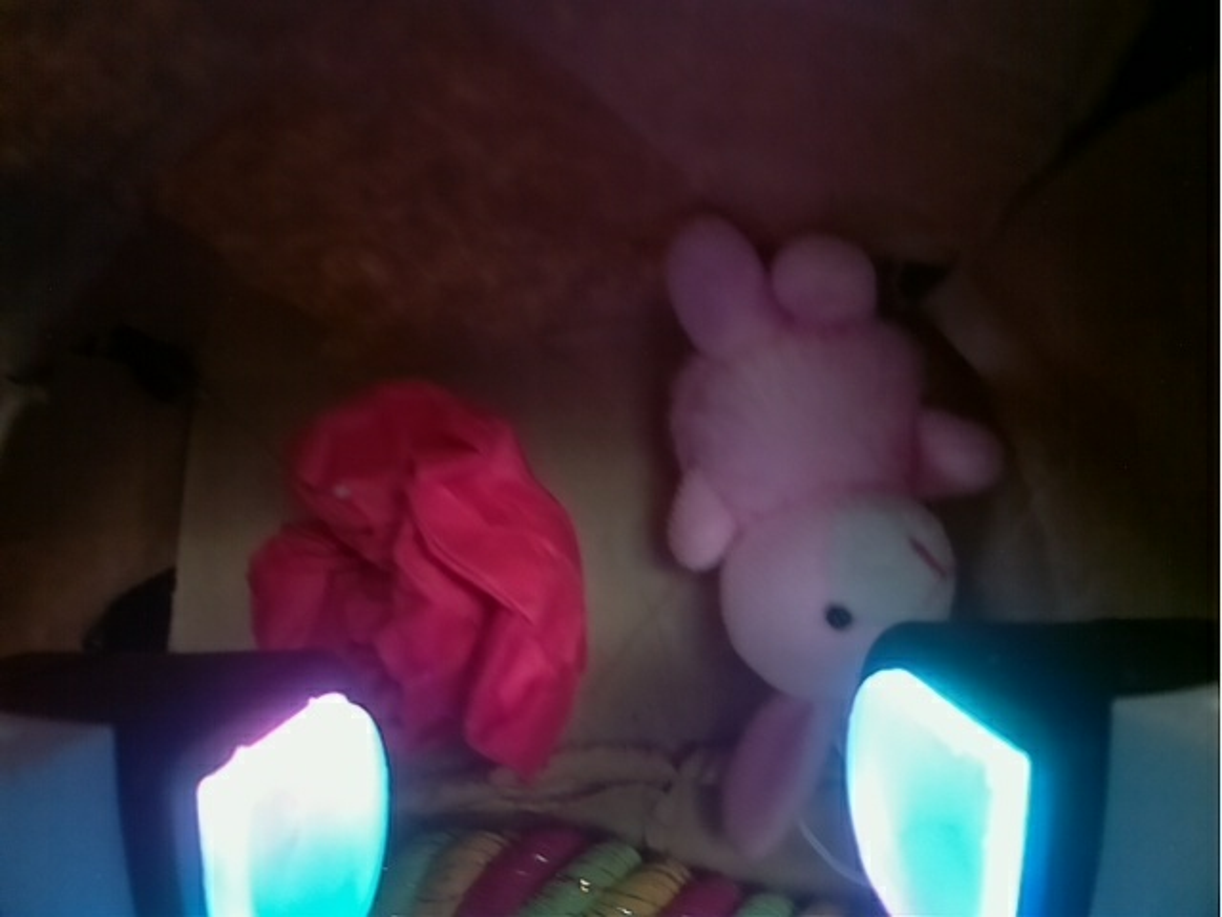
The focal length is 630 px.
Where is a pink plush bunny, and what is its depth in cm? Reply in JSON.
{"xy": [812, 449], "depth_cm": 10.7}
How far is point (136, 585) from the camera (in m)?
0.128
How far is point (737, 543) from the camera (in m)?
0.114
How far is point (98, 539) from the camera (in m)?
0.121
